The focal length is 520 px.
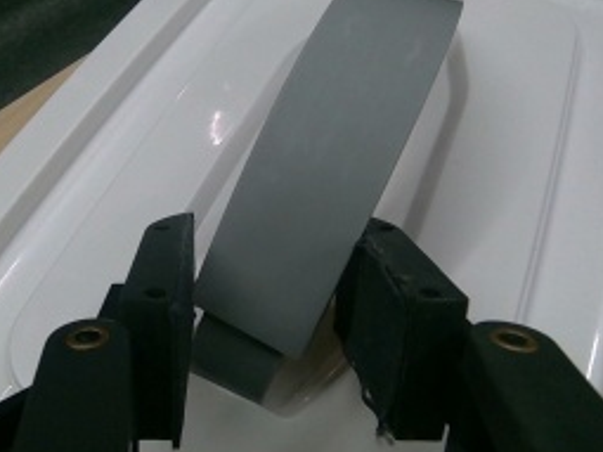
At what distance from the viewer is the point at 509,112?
203mm

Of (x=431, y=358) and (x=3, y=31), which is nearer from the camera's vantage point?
(x=431, y=358)

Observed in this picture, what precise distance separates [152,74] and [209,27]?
0.126ft

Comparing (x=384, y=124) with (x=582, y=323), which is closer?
(x=384, y=124)

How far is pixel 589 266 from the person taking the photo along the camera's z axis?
166 mm

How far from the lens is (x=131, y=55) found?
0.717 ft

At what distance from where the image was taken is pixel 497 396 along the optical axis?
64mm

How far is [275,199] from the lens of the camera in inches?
3.83

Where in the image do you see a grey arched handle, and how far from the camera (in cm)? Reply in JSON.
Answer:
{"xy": [339, 138], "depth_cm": 9.8}

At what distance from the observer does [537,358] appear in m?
0.072

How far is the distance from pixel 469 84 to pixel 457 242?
0.232ft

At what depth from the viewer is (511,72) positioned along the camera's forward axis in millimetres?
213

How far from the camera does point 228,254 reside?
97mm

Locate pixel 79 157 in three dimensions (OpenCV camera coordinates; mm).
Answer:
(-90, -28, 198)

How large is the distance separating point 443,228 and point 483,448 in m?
0.113

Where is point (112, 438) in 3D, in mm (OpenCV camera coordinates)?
(-19, 22, 50)

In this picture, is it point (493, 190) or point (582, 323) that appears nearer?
point (582, 323)
